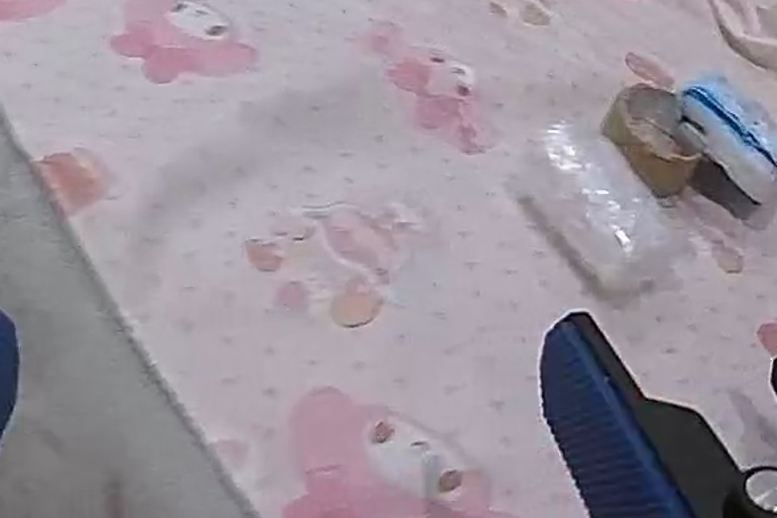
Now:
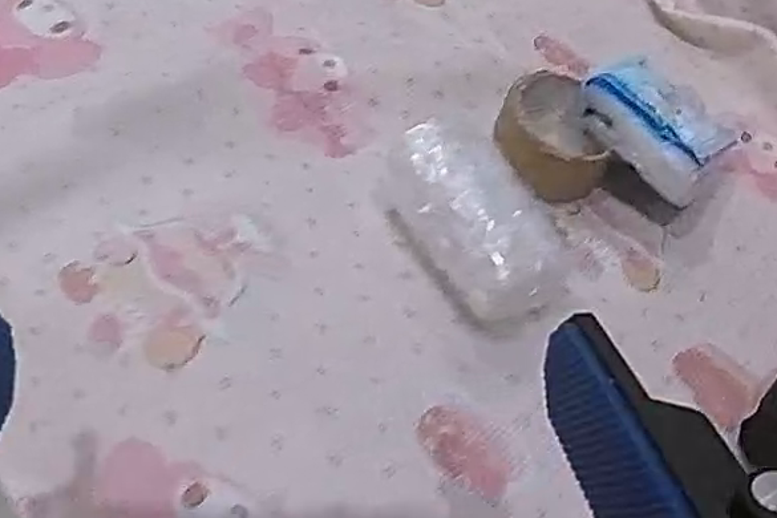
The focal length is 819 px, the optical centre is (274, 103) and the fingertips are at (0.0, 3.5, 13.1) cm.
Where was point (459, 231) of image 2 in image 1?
[590, 214]
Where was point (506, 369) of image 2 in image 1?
[627, 332]
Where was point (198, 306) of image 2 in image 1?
[372, 275]
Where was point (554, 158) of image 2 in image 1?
[656, 158]
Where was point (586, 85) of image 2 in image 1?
[681, 96]
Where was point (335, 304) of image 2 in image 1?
[485, 276]
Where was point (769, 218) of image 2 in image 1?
out of view
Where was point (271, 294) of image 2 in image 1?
[431, 266]
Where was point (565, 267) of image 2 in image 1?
[672, 249]
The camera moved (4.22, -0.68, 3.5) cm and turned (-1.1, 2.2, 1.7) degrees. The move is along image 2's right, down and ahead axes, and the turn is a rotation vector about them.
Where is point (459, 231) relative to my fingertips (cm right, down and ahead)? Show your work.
Same point in image 1: (590, 214)
Lens distortion: too large to triangulate
Depth by eye ≈ 22.0 cm
Right of the camera = (x - centre x) × depth / focal length = (459 - 274) × 22.0 / 819 = 5.0 cm
Down from the camera = (y - centre y) × depth / focal length = (231 - 103) × 22.0 / 819 = 3.4 cm
From the fingertips = (right, down, depth) - fingertips = (5.0, 3.4, 22.0) - (0.0, 3.5, 13.1) = (5.0, -0.1, 8.9) cm
If I closed now, would that point be between the fingertips? no
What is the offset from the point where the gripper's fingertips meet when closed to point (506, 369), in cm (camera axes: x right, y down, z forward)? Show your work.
Same point in image 1: (627, 332)
Lens distortion: too large to triangulate
Depth by eye ≈ 20.8 cm
Right of the camera ≈ 6.3 cm
Down from the camera ≈ 7.2 cm
From the fingertips = (right, down, depth) - fingertips = (6.3, 7.2, 20.8) - (0.0, 3.5, 13.1) = (6.3, 3.7, 7.7) cm
If I closed now, would that point be between the fingertips? no
